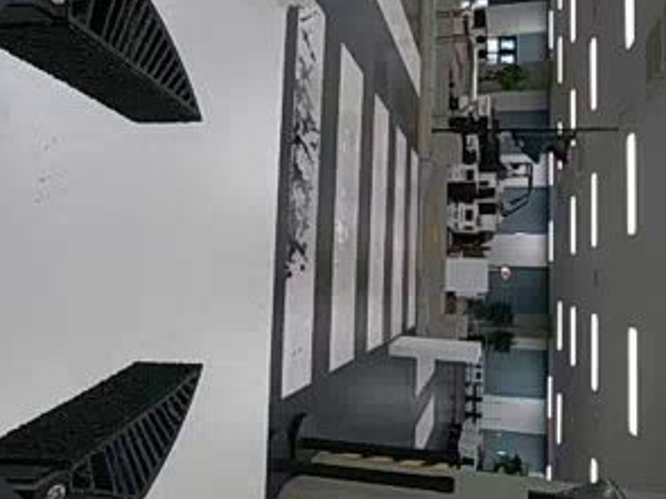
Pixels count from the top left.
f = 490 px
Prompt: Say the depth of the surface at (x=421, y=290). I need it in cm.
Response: The camera is 677 centimeters from the surface at (x=421, y=290).

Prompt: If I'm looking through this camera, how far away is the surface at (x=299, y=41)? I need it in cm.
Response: I'd say 267 centimeters.

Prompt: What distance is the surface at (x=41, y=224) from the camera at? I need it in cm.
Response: I'd estimate 37 centimeters.

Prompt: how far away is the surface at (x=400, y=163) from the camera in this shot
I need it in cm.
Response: Approximately 534 centimeters.

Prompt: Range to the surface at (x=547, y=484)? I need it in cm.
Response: I'd say 262 centimeters.

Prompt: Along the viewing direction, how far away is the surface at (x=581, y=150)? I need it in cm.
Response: 920 centimeters.

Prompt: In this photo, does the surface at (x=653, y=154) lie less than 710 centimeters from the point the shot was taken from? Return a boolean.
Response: True

